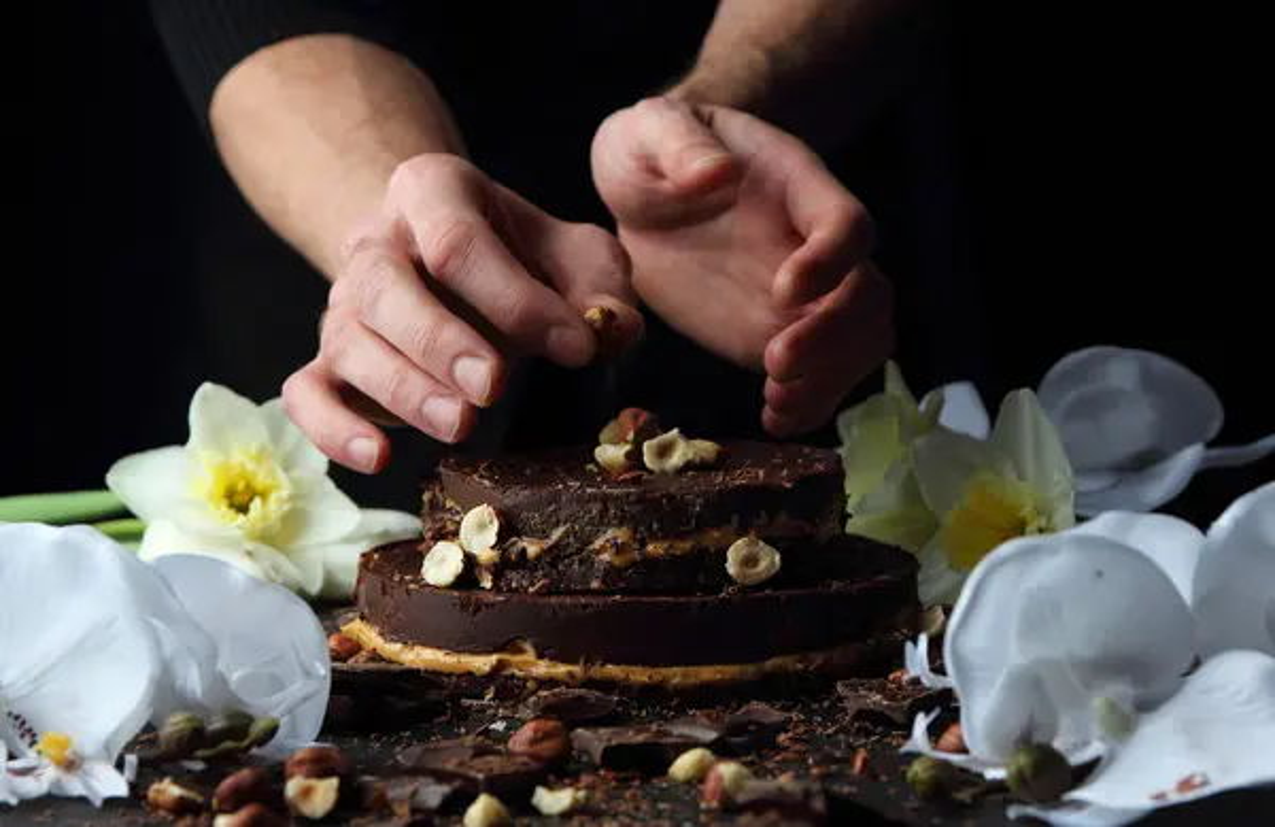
**Question:** Compute the depth of the chocolate cake in camera coordinates. Round it.
**Answer:** 81cm.

**Question:** Compute the depth of the surface at <640, 560> in camera coordinates. Round it.
**Answer:** 81cm.

**Question:** Compute the depth of the surface at <787, 364> in camera coordinates. Round it.
**Answer:** 97cm.

